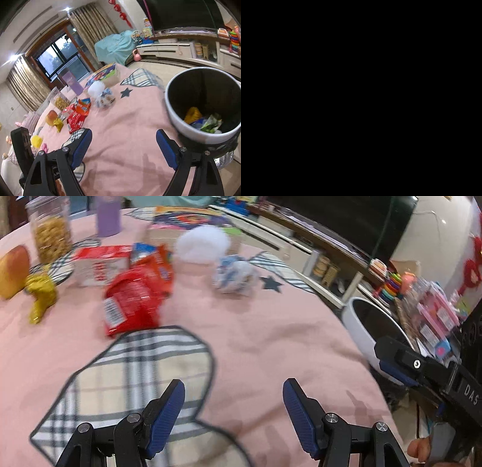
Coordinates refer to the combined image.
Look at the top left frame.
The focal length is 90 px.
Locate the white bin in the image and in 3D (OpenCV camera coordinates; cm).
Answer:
(195, 130), at (10.3, 4.4, 9.4)

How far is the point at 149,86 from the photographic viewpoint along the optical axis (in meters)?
0.27

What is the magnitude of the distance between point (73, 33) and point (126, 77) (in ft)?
9.22

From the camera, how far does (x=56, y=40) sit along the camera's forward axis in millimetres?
2555

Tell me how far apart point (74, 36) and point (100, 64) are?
48.64 inches

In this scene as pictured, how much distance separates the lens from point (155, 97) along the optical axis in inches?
8.77

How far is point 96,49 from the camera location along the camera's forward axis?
7.152 ft

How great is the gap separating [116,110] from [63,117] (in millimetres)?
335

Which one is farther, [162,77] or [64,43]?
[64,43]

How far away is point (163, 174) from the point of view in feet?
0.31

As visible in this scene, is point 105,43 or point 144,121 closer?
point 144,121

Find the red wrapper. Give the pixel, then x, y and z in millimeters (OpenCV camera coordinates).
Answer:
[75,120], at (-157, 75, 295)

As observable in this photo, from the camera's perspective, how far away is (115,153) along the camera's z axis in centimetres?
16.7

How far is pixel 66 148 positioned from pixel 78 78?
13.567 ft

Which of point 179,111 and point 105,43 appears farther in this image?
point 105,43

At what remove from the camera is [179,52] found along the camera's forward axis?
987 millimetres

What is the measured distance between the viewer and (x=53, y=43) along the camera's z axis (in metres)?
2.62

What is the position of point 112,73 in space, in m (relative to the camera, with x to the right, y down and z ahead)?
(-0.033, -0.101, 0.390)

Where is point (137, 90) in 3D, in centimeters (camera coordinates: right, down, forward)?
(5.2, -2.2, 29.0)
